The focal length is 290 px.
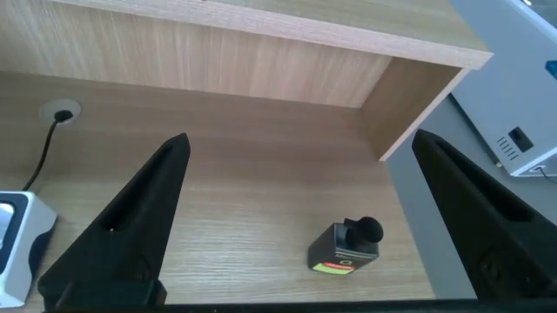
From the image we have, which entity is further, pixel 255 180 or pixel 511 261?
pixel 255 180

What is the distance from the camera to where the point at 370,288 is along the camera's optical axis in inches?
16.79

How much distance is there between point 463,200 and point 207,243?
36.2 centimetres

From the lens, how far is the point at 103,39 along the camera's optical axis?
16.82 inches

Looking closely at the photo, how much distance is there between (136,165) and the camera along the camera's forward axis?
1.398 feet

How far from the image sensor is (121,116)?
0.460 m

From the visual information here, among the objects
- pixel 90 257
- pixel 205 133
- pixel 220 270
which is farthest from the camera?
pixel 205 133

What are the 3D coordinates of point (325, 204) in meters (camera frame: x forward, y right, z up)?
(0.488, 0.083, -0.086)

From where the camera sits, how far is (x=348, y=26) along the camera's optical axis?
1.025 ft

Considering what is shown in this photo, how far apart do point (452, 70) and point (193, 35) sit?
0.389 m

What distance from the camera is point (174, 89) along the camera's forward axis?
1.709 ft

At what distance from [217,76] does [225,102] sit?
51 mm

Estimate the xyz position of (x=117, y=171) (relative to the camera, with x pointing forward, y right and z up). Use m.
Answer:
(0.412, -0.236, -0.024)

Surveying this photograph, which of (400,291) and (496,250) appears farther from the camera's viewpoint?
(400,291)

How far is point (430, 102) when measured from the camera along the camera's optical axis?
1.481 feet

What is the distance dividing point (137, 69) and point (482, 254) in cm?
52.6

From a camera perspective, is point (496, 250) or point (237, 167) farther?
point (237, 167)

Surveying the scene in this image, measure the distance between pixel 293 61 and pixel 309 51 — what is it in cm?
3.2

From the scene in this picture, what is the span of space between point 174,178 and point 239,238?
32.8 cm

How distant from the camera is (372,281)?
0.434 meters

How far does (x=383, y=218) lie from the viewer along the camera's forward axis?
504mm

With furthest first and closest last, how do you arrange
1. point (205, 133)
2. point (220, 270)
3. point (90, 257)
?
point (205, 133)
point (220, 270)
point (90, 257)

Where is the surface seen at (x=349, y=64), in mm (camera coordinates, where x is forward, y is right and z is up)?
(522, 133, 168)
